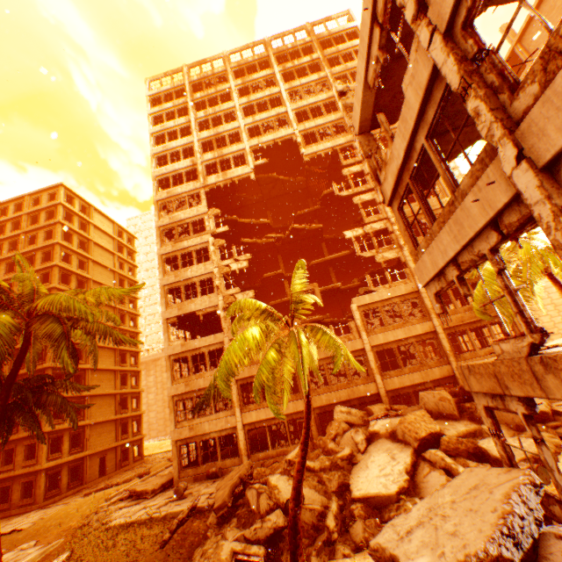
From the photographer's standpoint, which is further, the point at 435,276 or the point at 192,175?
the point at 192,175

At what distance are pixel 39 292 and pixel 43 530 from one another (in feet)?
59.4

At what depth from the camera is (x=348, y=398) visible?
19000 mm

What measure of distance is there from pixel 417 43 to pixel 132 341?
13775mm

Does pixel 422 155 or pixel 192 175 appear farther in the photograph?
pixel 192 175

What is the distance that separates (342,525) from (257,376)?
6.53 meters

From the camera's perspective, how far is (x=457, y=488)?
5812 mm

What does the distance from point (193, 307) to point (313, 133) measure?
20637mm

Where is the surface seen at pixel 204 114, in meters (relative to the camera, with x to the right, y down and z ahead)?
(-8.25, -17.87, 30.17)

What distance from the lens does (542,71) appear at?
11.3 feet

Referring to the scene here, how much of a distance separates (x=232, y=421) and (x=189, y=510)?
7500 millimetres

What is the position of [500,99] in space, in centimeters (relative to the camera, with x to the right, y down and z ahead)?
(324, -267, 413)

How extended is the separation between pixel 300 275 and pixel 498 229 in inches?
253

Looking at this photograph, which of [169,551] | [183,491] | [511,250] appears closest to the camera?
[169,551]

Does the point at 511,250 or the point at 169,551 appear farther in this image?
the point at 511,250

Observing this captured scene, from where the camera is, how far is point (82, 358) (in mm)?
33875

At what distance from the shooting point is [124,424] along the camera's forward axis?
134 feet

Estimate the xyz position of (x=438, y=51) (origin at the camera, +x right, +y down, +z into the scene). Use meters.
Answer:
(2.75, -4.00, 4.90)

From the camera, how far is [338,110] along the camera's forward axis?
2755 centimetres

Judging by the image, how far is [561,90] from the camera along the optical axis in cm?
319

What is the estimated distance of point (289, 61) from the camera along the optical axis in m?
30.9

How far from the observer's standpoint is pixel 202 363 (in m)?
27.7

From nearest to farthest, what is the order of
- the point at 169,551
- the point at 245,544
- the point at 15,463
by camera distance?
the point at 245,544
the point at 169,551
the point at 15,463
